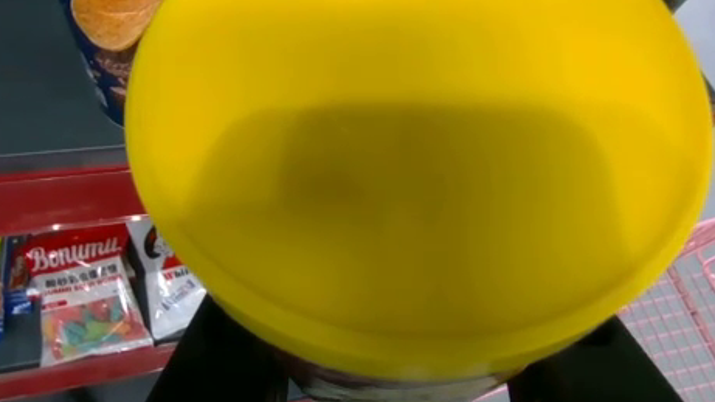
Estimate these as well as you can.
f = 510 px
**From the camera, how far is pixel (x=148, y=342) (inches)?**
I'd say 25.5 in.

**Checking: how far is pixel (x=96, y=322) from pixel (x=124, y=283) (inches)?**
That's roughly 2.2 in.

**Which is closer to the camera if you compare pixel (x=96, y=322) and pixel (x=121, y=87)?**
Closer: pixel (x=121, y=87)

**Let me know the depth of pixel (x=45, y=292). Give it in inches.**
It's 24.7 in away.

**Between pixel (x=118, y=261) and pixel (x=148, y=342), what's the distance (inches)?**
The distance is about 4.3 in.

